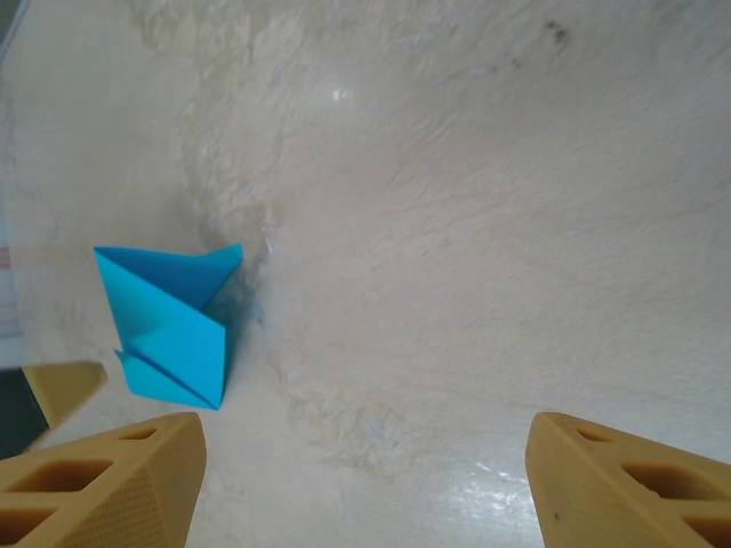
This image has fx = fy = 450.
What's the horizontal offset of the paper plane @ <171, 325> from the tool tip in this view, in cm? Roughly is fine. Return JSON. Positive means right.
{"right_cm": -12}
